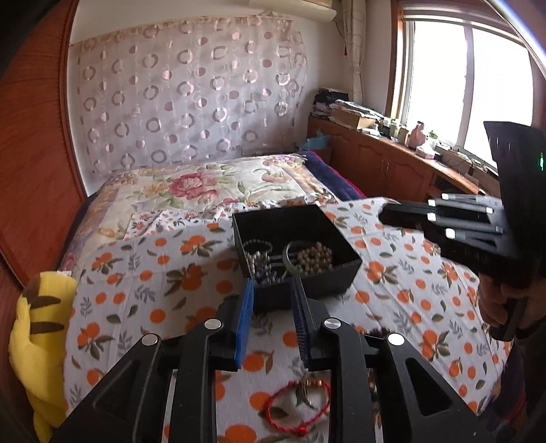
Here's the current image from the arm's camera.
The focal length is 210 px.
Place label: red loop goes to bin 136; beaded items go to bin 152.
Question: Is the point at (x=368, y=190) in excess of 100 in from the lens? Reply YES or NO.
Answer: NO

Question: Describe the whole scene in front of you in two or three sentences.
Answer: You are looking at a bedroom where a bed is covered with a white cloth printed with orange flowers and dark leaves. A black open box holding bracelet-like and beaded items sits on it, with a red loop lying nearer to you. Behind are a patterned curtain, a bright window and a low wooden cabinet with clutter on top, while a hand holds another black gripper at the right.

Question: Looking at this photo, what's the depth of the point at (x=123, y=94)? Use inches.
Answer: 47.5 in

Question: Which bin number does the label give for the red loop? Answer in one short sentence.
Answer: The red loop goes to bin 136.

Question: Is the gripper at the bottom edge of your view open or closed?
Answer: The gripper is open, with its two dark jaws spread apart.

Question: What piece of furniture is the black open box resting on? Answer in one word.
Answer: Bed

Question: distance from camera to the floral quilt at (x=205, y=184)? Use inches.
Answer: 41.9 in

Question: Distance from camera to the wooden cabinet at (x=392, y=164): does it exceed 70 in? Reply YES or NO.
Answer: NO

